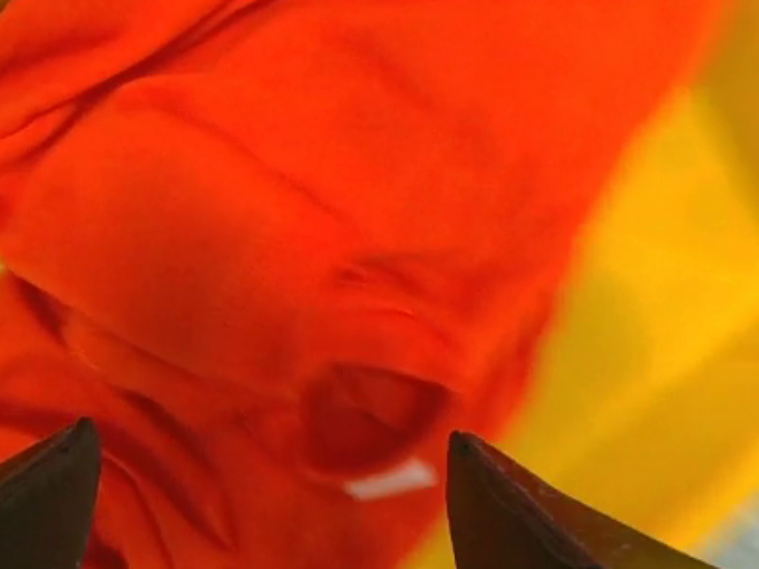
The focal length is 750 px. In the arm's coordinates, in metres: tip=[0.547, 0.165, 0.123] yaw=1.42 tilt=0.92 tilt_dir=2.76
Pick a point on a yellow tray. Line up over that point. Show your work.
Yellow tray: pixel (740, 313)
Where the gripper would land: (207, 415)
Error right in the image ≈ 0.202 m
Error up in the image ≈ 0.037 m
Image right, in the arm's axes = (cos(yaw), sin(yaw)) = (cos(1.42), sin(1.42)) = (0.150, 0.989)
Image up, in the arm's axes = (-sin(yaw), cos(yaw)) = (-0.989, 0.150)
Move = error right × image right + error up × image up = 0.202 × (0.150, 0.989) + 0.037 × (-0.989, 0.150) = (-0.006, 0.205) m
New position = tip + move = (0.547, 0.165) + (-0.006, 0.205) = (0.541, 0.370) m
Length of the move = √((-0.006)² + 0.205²) = 0.205 m
Lined up before moving (within 0.02 m)? 0.205 ≥ 0.02, so no
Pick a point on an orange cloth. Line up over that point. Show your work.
Orange cloth: pixel (284, 153)
Where the gripper would land: (207, 415)
Error right in the image ≈ 0.020 m
Error up in the image ≈ 0.078 m
Image right, in the arm's axes = (cos(yaw), sin(yaw)) = (cos(1.42), sin(1.42)) = (0.150, 0.989)
Image up, in the arm's axes = (-sin(yaw), cos(yaw)) = (-0.989, 0.150)
Move = error right × image right + error up × image up = 0.020 × (0.150, 0.989) + 0.078 × (-0.989, 0.150) = (-0.074, 0.031) m
New position = tip + move = (0.547, 0.165) + (-0.074, 0.031) = (0.473, 0.196) m
Length of the move = √((-0.074)² + 0.031²) = 0.080 m
Lined up before moving (within 0.02 m)? 0.080 ≥ 0.02, so no
